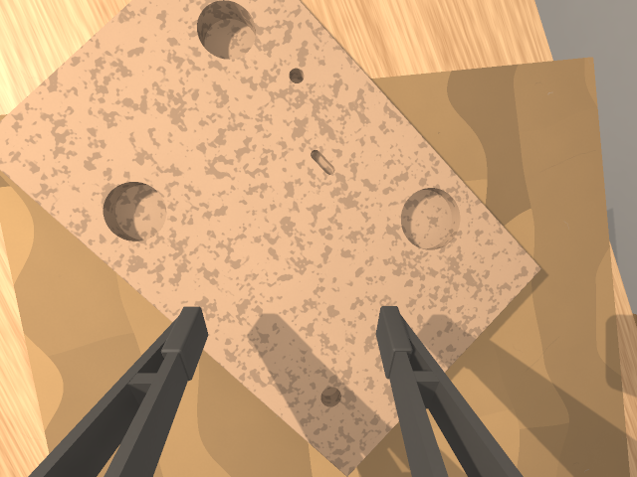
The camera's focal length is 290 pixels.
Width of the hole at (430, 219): 1 in
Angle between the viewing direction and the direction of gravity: 7°
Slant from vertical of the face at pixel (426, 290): 90°
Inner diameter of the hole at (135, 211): 1 in
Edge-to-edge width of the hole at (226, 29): 1 in
